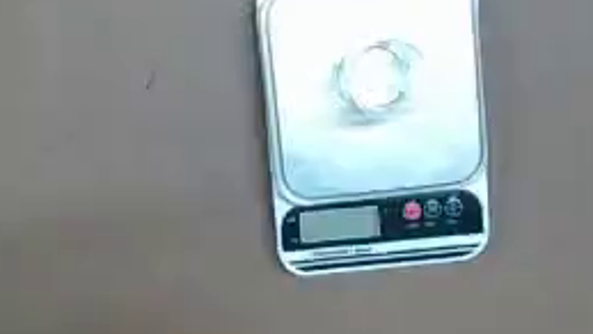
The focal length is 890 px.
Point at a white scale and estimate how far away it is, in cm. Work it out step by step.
Position in the image: (369, 51)
Opposite edges: (268, 127), (483, 108)
Size in the image = sqrt((483 - 268)**2 + (127 - 108)**2) = 216 px
True size ~ 14.2 cm
Depth = focal length * true size / size in the image = 890 * 14.2 / 216 = 58.5 cm
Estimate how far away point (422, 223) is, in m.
0.611
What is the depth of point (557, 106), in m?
0.616
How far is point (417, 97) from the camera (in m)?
0.586
